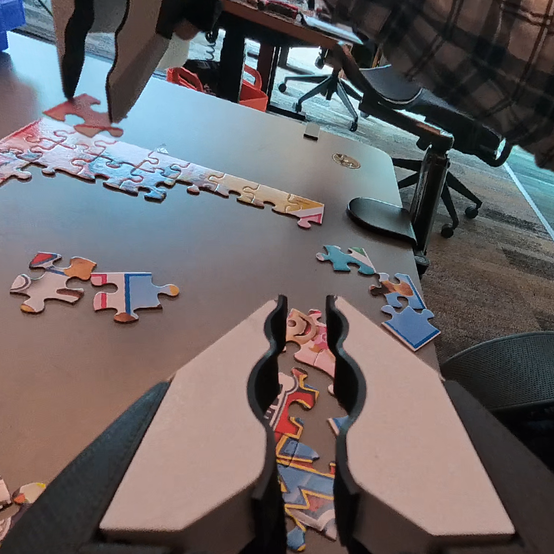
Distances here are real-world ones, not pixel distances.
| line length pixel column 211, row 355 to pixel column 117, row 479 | 3.9 centimeters |
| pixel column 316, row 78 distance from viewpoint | 315.5 centimeters |
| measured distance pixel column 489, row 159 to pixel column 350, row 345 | 153.1 centimeters |
